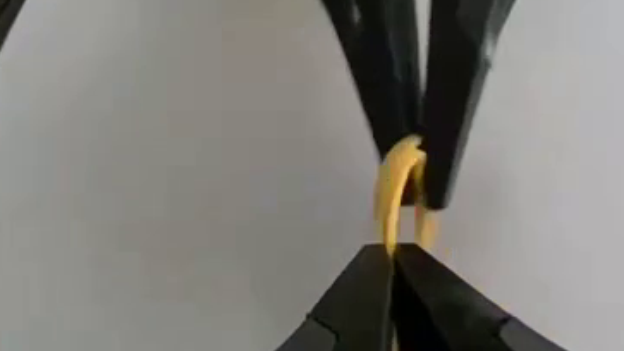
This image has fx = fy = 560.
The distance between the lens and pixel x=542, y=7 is 283 millimeters.
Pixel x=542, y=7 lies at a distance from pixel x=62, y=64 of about 247 millimeters.
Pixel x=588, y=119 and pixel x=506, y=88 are 39 millimeters apart.
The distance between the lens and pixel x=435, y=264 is 94 millimeters.
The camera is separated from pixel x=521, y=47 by 270 millimeters.
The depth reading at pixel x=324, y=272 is 216 millimeters.
